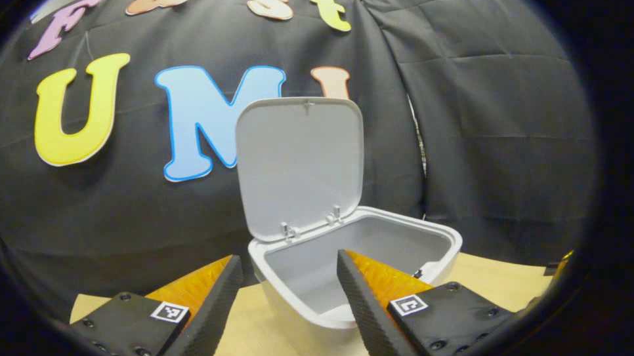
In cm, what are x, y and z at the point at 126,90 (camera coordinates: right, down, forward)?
(-44.0, -23.5, 30.0)

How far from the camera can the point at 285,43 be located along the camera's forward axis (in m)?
0.547

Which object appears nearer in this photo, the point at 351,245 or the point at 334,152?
the point at 334,152

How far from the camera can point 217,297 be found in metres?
0.080

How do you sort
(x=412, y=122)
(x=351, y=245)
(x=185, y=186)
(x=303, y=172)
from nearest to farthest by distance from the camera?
(x=303, y=172) → (x=351, y=245) → (x=185, y=186) → (x=412, y=122)

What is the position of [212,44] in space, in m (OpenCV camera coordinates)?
(-0.267, -0.417, 0.410)

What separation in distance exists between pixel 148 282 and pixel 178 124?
505mm

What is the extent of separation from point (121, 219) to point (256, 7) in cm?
83.9

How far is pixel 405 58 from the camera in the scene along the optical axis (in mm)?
697

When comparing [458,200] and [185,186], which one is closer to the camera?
[185,186]

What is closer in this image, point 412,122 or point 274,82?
point 274,82

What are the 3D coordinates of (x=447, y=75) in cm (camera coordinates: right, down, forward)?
(50.6, -40.5, 57.6)

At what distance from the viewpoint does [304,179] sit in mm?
301

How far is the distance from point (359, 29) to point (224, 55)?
0.704 metres

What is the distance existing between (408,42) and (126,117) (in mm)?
1036

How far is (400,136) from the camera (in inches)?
31.44

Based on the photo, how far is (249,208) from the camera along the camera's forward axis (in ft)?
0.845

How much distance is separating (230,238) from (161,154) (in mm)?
305

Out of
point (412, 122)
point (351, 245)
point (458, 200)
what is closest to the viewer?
point (351, 245)

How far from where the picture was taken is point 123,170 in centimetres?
32.8

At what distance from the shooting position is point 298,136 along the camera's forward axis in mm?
280

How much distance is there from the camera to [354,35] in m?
0.745

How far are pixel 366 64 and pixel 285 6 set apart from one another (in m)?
0.443
